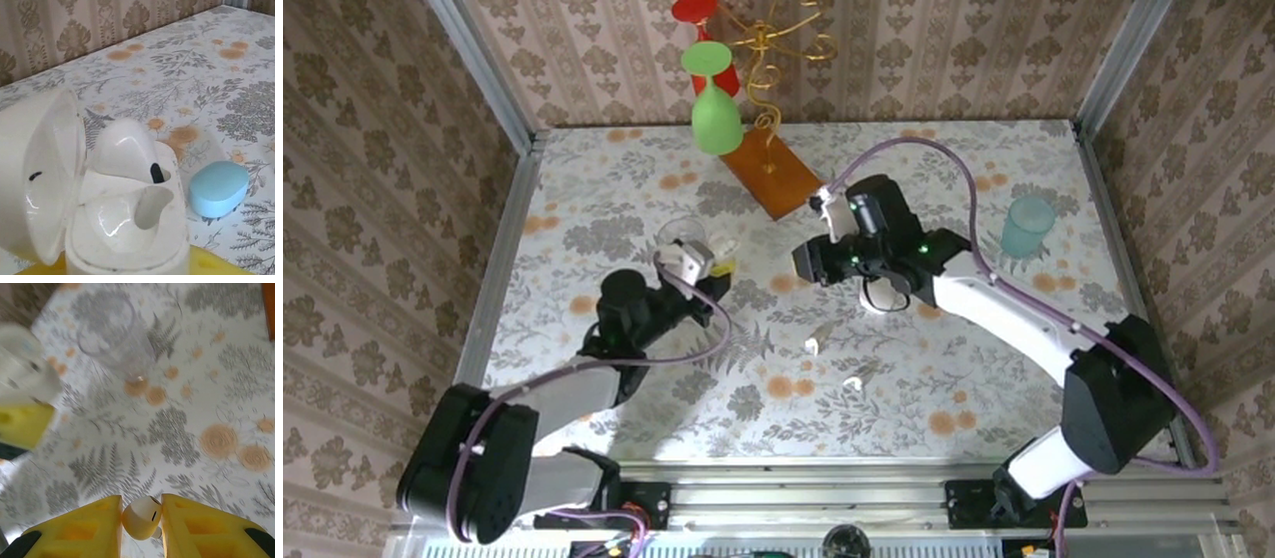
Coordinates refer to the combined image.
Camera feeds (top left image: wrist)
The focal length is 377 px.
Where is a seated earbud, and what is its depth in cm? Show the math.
Location: (126, 149)
Opposite edges: (95, 141), (157, 155)
Apparent size = sqrt((157 - 95)^2 + (155 - 141)^2) = 64 px
Actual size ≈ 1.3 cm
Depth = focal length * actual size / apparent size = 377 * 1.3 / 64 = 7.7 cm
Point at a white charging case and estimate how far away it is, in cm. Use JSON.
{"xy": [126, 262], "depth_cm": 5.3}
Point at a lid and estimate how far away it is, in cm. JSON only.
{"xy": [21, 176], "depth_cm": 5.6}
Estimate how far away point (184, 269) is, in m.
0.057
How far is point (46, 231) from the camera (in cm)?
6.1
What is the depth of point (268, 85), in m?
0.515
